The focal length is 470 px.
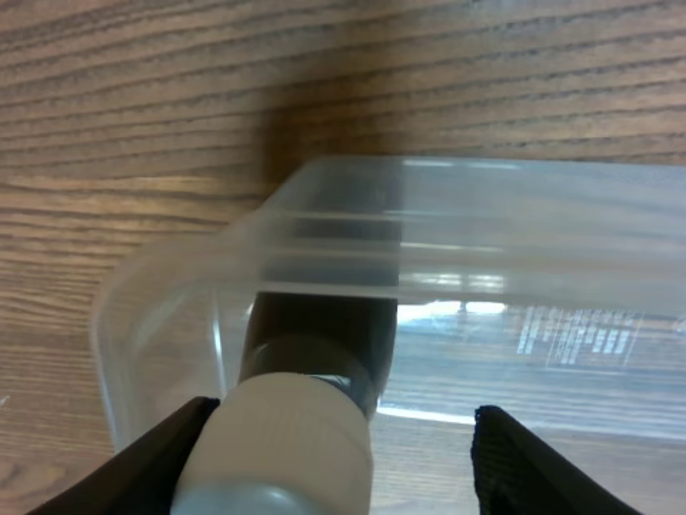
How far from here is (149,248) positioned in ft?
0.60

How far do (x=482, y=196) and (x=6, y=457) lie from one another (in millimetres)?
282

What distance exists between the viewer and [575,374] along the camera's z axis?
185 mm

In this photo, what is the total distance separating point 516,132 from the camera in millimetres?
148

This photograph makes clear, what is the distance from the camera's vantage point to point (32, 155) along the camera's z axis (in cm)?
17.2

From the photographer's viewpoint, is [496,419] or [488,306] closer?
[496,419]

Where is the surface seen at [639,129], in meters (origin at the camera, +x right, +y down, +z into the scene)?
(0.093, -0.040, 0.143)

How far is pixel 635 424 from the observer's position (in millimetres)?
192

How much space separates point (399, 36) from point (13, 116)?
139 millimetres

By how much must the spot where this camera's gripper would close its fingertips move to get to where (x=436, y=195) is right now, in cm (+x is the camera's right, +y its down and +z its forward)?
(3.3, -5.5, 6.5)

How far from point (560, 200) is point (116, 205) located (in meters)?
0.16

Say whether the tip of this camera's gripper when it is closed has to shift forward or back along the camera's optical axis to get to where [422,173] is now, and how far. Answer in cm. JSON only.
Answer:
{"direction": "forward", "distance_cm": 6.3}

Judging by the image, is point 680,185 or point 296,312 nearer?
point 296,312

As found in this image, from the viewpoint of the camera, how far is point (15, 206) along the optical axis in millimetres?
182

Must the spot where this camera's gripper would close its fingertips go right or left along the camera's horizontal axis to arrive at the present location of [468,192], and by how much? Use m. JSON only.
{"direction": "right", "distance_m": 0.043}

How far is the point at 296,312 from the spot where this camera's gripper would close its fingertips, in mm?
30

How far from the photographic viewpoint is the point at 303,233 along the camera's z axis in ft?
0.56

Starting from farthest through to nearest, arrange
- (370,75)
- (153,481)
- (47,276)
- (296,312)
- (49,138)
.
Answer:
(47,276) > (49,138) > (370,75) > (296,312) > (153,481)

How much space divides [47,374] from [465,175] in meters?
0.21

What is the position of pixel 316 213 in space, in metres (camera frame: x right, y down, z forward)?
(-0.010, -0.016, 0.168)

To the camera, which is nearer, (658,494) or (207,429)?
(207,429)

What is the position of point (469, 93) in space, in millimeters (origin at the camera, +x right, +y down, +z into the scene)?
(40, -51, 145)

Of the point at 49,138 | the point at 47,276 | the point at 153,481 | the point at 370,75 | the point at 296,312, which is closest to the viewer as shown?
the point at 153,481

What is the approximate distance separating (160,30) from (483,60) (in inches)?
4.02

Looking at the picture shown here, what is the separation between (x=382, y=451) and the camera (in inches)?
8.52

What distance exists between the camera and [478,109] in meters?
0.15

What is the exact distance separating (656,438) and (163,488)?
20.8cm
